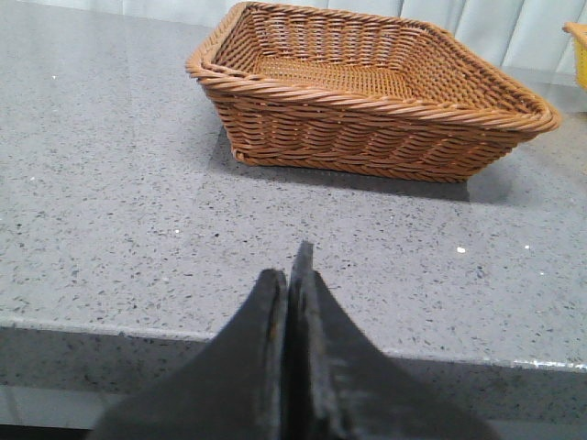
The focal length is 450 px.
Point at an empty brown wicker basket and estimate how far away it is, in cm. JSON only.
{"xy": [367, 124], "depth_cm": 27.4}
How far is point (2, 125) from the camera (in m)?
0.322
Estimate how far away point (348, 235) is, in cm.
25.6
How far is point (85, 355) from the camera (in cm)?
18.2
